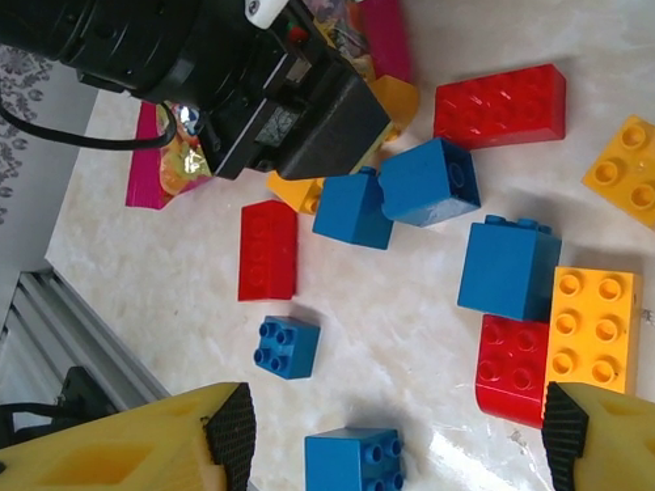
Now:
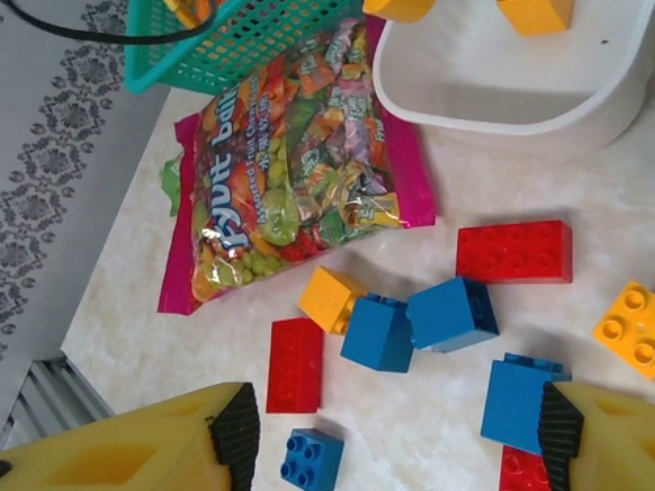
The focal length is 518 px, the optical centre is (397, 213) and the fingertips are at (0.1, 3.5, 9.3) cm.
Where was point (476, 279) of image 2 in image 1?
[456, 142]
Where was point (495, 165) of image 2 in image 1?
[481, 17]
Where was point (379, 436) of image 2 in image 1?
[356, 320]
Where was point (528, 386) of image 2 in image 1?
[510, 247]
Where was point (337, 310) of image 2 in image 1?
[306, 187]
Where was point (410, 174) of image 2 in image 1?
[386, 32]
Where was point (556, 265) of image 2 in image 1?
[545, 114]
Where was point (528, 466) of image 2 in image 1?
[509, 334]
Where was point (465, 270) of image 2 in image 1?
[444, 130]
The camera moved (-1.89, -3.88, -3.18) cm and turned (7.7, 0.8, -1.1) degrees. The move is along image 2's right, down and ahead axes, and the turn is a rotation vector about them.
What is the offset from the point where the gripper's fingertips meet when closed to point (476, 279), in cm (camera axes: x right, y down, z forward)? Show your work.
In image 1: (456, 142)
Lens distortion: small
Without the rotation = (456, 142) rotated by (-7.7, -0.8, 1.1) degrees = (449, 213)
Shift in y = 213 − 279 = -66 px
Pixels from centre = 213 − 213 = 0 px
Depth = (focal length × move down − pixels from centre × move ahead) / shift = (518 × (-3.88) − 0 × (-3.18)) / (-66) = (-2009.84 − 0) / (-66) = -2009.84 / (-66) = 30.5 cm
Right of the camera = (x − centre x) × depth / focal length = (476 − 397) × 30.5 / 518 = 4.7 cm
Down from the camera = (y − centre y) × depth / focal length = (279 − 213) × 30.5 / 518 = 3.9 cm
Offset = (right, down, depth) − fingertips = (4.7, 3.9, 30.5) − (0.1, 3.5, 9.3) = (4.6, 0.4, 21.2) cm
Between the fingers? no
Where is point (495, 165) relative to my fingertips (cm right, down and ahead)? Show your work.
In image 1: (481, 17)
Lens distortion: small
Without the rotation = (481, 17) rotated by (-7.7, -0.8, 1.1) degrees = (473, 95)
Shift in y = 95 − 165 = -70 px
Pixels from centre = 95 − 213 = -118 px
Depth = (focal length × move down − pixels from centre × move ahead) / shift = (518 × (-3.88) − (-118) × (-3.18)) / (-70) = (-2009.84 − 375.24) / (-70) = -2385.08 / (-70) = 34.1 cm
Right of the camera = (x − centre x) × depth / focal length = (495 − 397) × 34.1 / 518 = 6.5 cm
Down from the camera = (y − centre y) × depth / focal length = (165 − 213) × 34.1 / 518 = -3.2 cm
Offset = (right, down, depth) − fingertips = (6.5, -3.2, 34.1) − (0.1, 3.5, 9.3) = (6.4, -6.7, 24.8) cm
Between the fingers? no
